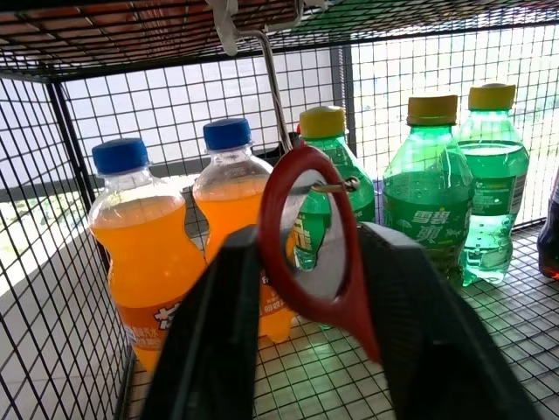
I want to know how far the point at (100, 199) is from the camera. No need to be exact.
20 centimeters
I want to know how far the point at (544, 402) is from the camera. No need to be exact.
19 centimeters
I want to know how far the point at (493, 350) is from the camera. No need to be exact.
6 centimeters
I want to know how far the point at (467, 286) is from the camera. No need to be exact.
30 centimeters
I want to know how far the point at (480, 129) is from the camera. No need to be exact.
26 centimeters
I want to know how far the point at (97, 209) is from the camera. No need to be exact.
20 centimeters
